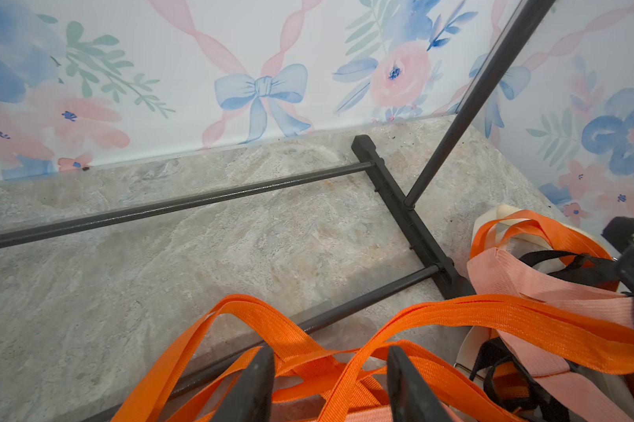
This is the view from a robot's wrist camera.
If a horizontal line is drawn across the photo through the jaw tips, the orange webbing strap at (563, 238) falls above it.
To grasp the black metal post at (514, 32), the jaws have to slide right.
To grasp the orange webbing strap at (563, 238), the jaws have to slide right.
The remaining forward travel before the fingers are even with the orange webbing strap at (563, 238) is 0.255m.
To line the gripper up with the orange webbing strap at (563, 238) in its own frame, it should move 0.333m right and 0.121m down.
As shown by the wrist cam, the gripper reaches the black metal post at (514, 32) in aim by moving up.
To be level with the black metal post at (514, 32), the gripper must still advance 0.202m.
